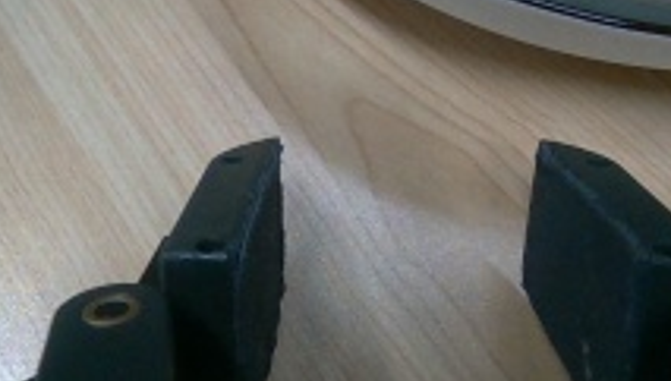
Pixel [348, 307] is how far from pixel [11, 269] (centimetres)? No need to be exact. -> ~6cm
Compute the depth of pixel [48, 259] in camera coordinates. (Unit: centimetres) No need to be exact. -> ~11cm
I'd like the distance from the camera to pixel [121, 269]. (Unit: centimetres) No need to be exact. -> ~11cm
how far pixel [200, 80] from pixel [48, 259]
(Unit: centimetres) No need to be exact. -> ~4cm
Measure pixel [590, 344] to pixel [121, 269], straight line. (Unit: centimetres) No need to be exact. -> ~7cm
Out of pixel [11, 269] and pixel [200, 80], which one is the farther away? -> pixel [200, 80]
